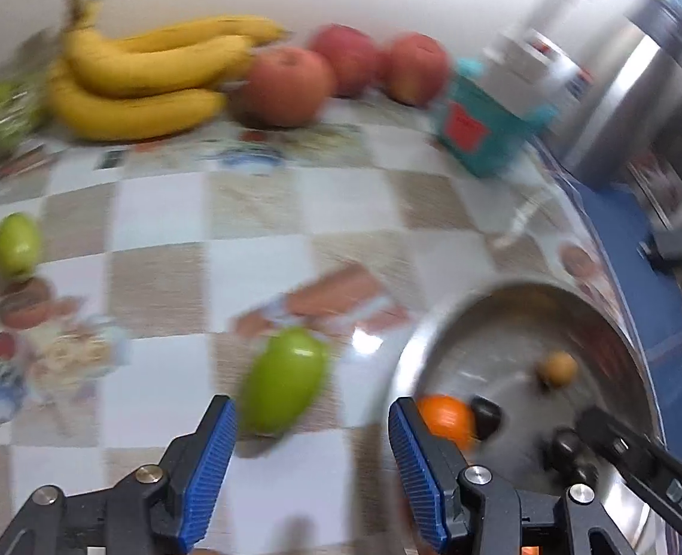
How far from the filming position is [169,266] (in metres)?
0.21

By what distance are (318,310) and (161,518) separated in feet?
0.54

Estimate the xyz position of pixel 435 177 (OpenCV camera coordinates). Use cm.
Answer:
(8.2, -8.6, 30.0)

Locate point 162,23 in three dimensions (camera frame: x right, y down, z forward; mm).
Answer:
(-176, -272, 283)

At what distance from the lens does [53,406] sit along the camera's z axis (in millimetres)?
152

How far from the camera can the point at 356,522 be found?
0.16 meters

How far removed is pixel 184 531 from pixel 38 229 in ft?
0.83

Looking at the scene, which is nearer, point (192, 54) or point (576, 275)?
point (192, 54)

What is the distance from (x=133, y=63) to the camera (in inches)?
8.59

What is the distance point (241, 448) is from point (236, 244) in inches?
4.89

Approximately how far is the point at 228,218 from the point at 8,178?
221mm

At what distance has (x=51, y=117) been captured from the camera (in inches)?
10.26

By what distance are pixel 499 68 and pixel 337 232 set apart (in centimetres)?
17.3

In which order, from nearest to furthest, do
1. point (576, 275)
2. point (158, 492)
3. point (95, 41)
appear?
point (158, 492)
point (95, 41)
point (576, 275)

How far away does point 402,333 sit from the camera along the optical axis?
22.0cm

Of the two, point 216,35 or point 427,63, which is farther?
point 427,63

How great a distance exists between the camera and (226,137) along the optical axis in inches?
10.82

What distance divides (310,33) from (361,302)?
0.31 metres

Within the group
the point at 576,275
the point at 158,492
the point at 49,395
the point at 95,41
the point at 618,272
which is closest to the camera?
the point at 158,492

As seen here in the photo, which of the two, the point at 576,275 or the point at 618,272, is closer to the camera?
the point at 576,275

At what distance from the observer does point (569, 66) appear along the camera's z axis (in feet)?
0.79

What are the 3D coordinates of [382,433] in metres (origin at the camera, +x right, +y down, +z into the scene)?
(0.024, 0.085, 0.188)

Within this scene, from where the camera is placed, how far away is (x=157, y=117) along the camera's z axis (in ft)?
0.80
